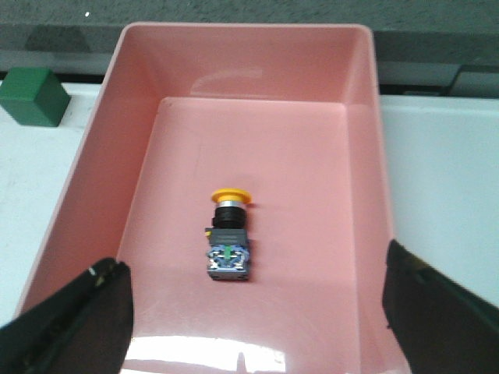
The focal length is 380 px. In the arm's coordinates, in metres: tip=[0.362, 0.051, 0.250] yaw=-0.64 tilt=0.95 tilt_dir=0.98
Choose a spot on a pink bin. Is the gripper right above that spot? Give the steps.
Pink bin: pixel (138, 159)
Going straight down, the gripper lands: below the picture
Error right in the picture ~ -0.135 m
Error up in the picture ~ 0.203 m
Picture right, in the arm's axes = (cos(yaw), sin(yaw)) = (cos(-0.64), sin(-0.64)) = (0.802, -0.597)
Picture up, in the arm's axes = (-sin(yaw), cos(yaw)) = (0.597, 0.802)
Move = error right * picture right + error up * picture up = -0.135 * (0.802, -0.597) + 0.203 * (0.597, 0.802) = (0.013, 0.243) m
Target = tip + move = (0.362, 0.051) + (0.013, 0.243) = (0.375, 0.294) m
Distance to move = sqrt(0.013**2 + 0.243**2) = 0.243 m
Lined up (within 0.02 m)? 0.243 >= 0.02, so no
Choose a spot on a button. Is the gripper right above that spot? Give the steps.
Button: pixel (229, 237)
Going straight down, the gripper lands: below the picture
Error right in the picture ~ -0.036 m
Error up in the picture ~ 0.103 m
Picture right, in the arm's axes = (cos(yaw), sin(yaw)) = (cos(-0.64), sin(-0.64)) = (0.802, -0.597)
Picture up, in the arm's axes = (-sin(yaw), cos(yaw)) = (0.597, 0.802)
Move = error right * picture right + error up * picture up = -0.036 * (0.802, -0.597) + 0.103 * (0.597, 0.802) = (0.033, 0.104) m
Target = tip + move = (0.362, 0.051) + (0.033, 0.104) = (0.395, 0.155) m
Distance to move = sqrt(0.033**2 + 0.104**2) = 0.109 m
Lined up (within 0.02 m)? 0.109 >= 0.02, so no
